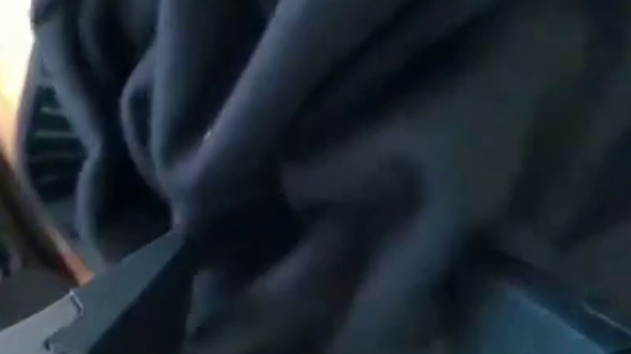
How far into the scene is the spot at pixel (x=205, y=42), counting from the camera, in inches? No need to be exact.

4 inches.

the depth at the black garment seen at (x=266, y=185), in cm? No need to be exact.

10 centimetres.

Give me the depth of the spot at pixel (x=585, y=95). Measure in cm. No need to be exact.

10 centimetres.

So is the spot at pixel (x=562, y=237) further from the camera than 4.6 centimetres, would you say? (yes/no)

Yes.

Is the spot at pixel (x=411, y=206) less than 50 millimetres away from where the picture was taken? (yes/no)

No.

